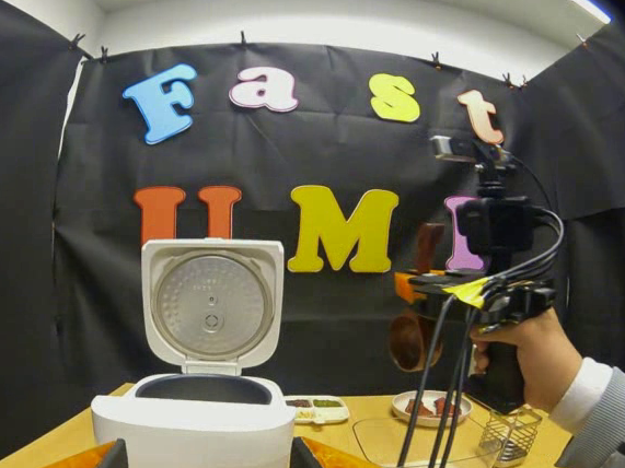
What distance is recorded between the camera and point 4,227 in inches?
26.17

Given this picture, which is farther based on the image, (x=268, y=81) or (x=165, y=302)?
(x=268, y=81)

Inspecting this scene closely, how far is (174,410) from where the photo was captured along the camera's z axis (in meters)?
0.279

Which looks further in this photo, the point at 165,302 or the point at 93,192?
the point at 93,192

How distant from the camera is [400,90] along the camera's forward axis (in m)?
1.174

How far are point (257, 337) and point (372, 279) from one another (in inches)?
23.81

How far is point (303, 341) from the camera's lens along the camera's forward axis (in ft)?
3.277

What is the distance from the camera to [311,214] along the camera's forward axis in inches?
41.37

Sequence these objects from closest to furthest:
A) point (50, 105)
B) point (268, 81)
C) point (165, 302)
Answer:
point (165, 302), point (50, 105), point (268, 81)

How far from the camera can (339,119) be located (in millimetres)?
1109

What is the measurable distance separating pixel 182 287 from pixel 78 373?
692 millimetres

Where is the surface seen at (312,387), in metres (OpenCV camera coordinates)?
(0.019, 0.521, 0.969)

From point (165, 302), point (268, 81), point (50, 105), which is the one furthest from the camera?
point (268, 81)

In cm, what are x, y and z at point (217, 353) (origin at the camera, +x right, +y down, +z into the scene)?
(-15.2, 22.2, 52.5)

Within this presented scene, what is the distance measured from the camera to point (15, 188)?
2.320 feet

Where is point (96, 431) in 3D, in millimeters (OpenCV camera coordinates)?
(-202, 216, 240)

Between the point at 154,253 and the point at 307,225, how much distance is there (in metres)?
0.588

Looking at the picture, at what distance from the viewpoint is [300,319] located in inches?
39.81

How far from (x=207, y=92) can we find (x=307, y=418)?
1.120m

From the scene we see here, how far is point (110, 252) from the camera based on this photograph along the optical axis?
35.77 inches

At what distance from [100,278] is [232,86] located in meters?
0.832

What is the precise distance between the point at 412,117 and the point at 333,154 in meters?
0.360
